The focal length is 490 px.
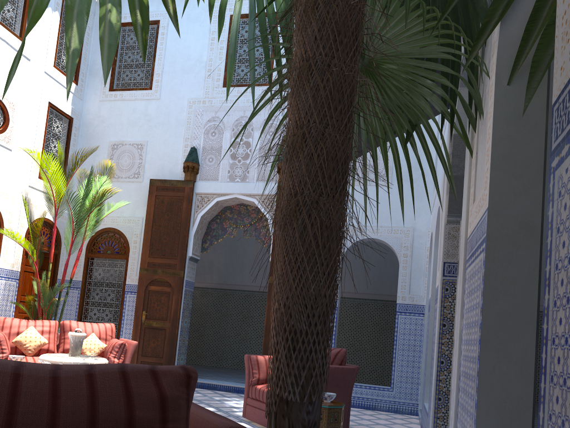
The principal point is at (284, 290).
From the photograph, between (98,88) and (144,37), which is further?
(98,88)

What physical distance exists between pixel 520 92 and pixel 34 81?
594 centimetres

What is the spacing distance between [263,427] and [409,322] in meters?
2.24

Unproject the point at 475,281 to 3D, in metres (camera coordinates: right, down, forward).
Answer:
(0.64, -0.03, 1.63)

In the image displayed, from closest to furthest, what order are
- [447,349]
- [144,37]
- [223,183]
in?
[144,37]
[447,349]
[223,183]

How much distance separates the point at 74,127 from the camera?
647 cm

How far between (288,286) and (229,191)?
5185mm

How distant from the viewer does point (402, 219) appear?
5.48 meters

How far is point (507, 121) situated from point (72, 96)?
20.8ft

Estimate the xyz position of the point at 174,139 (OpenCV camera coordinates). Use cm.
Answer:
(-142, -195, 625)

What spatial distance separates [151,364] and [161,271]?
114 centimetres

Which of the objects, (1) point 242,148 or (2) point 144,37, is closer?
(2) point 144,37

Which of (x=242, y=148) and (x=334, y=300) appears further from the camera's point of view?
(x=242, y=148)

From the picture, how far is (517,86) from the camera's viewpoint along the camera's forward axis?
149cm

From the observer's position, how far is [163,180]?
610 centimetres

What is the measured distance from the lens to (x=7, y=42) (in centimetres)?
534

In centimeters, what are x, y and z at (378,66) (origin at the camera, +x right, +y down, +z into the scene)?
(37, -88, 191)

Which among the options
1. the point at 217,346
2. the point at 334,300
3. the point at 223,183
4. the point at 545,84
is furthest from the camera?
the point at 217,346

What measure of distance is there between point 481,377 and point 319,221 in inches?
31.0

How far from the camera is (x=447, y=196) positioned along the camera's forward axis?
10.3 ft

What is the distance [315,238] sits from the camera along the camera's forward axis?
0.99 m

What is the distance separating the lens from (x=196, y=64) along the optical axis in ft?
20.6

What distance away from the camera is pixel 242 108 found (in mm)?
6071
